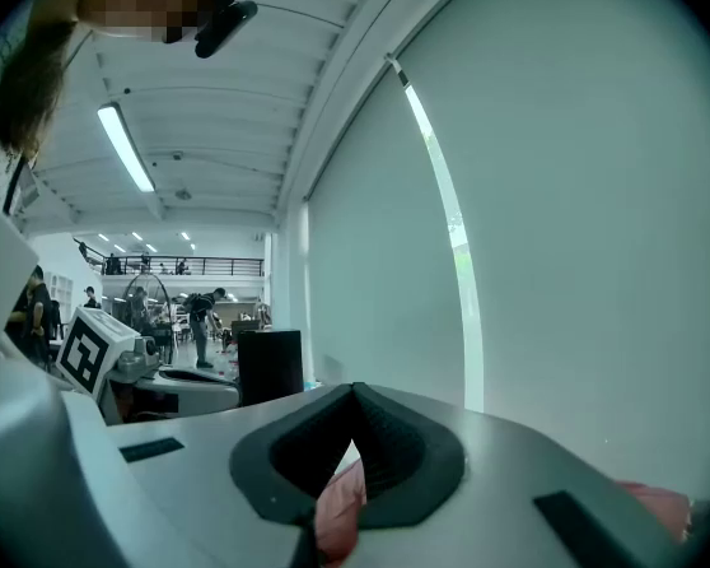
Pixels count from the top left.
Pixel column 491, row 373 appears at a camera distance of 0.45 meters.
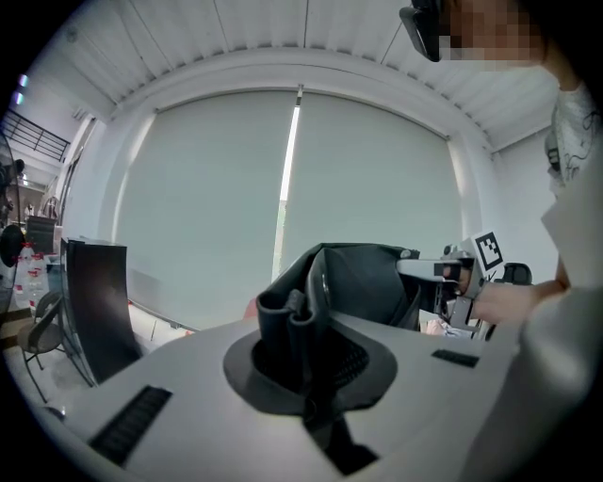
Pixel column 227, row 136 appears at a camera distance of 0.89 meters.
